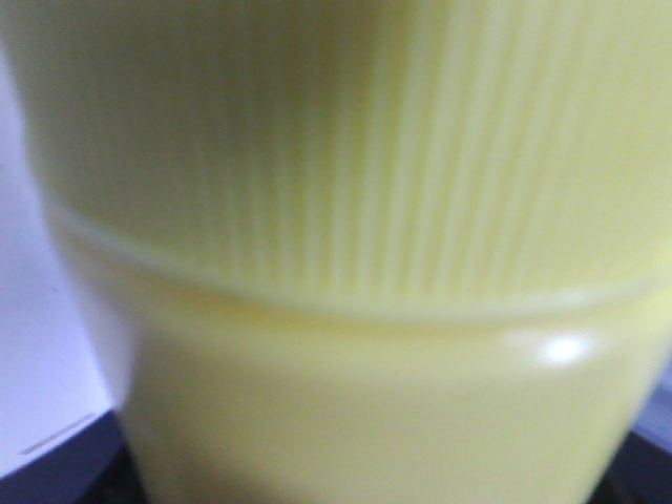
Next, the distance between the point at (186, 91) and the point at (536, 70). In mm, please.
Estimated: 42 mm.
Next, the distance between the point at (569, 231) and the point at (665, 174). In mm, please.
Estimated: 16 mm.
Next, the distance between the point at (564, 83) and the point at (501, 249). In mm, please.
Estimated: 21 mm.
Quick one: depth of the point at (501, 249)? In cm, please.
Roughly 6.8 cm.
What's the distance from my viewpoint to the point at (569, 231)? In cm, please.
The camera is 7.2 cm from the point at (569, 231).
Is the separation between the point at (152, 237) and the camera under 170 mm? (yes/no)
Yes.
